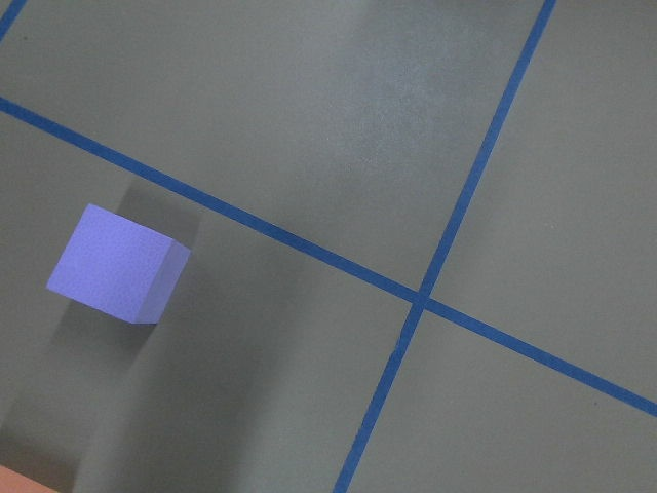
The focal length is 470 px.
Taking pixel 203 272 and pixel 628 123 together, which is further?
pixel 628 123

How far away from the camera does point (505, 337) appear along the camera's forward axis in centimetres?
38.5

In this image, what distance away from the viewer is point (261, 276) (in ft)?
1.228

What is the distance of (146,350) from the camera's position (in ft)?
1.178

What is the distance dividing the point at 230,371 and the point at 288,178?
0.159 m

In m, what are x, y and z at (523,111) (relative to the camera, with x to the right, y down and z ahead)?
(0.170, -0.116, 0.413)

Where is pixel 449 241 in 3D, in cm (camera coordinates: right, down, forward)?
(9.9, -0.2, 39.2)

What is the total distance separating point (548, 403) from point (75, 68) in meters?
0.469

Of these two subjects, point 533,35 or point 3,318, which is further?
point 533,35

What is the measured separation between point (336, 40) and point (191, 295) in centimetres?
24.6

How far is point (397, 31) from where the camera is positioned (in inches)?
16.26

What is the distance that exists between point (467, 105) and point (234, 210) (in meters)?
0.218

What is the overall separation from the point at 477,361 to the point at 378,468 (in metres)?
0.115

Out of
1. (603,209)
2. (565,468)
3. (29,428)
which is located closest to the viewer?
(29,428)

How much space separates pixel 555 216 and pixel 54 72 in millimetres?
431

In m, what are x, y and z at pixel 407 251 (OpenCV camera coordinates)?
(0.064, 0.005, 0.387)

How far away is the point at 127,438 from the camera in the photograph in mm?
349

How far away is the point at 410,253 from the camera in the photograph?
38.7 centimetres

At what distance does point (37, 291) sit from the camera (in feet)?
1.175

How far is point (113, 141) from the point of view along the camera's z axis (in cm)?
37.9

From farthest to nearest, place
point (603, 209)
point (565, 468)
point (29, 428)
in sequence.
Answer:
point (603, 209) > point (565, 468) > point (29, 428)

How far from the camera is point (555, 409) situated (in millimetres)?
380

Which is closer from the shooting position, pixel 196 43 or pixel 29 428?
pixel 29 428
